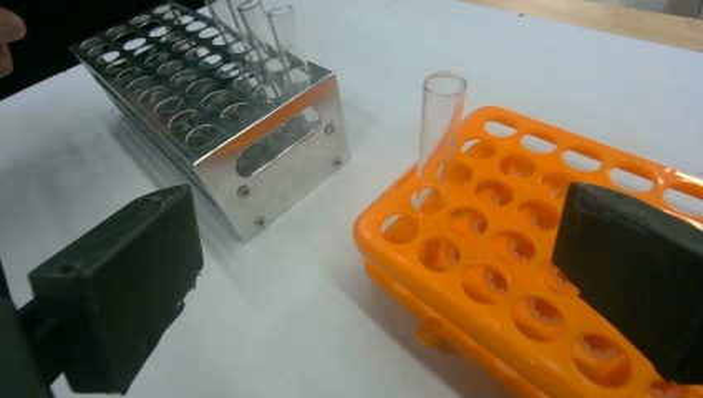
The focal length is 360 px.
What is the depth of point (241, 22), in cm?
23.7
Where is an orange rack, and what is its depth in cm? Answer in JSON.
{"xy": [458, 257], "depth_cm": 15.6}
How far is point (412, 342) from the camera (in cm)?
18.3
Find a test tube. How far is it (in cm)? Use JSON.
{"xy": [445, 85], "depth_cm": 12.7}
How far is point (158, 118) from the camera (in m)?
0.217
